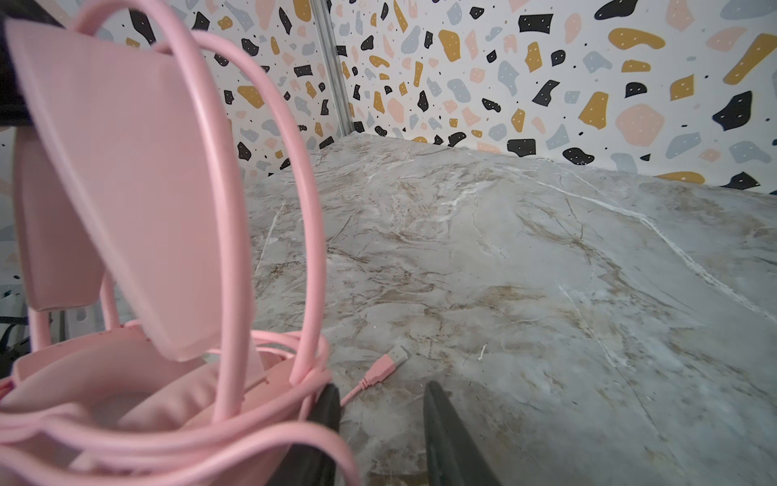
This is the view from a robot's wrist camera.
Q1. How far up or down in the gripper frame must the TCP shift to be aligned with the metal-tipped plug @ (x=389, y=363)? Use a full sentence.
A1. The gripper's vertical error to the metal-tipped plug @ (x=389, y=363), expressed in its own frame, is 129 mm down.

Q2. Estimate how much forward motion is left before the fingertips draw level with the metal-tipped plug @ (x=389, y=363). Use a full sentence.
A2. The forward offset of the metal-tipped plug @ (x=389, y=363) from the gripper's fingertips along the gripper's pointing direction is 122 mm.

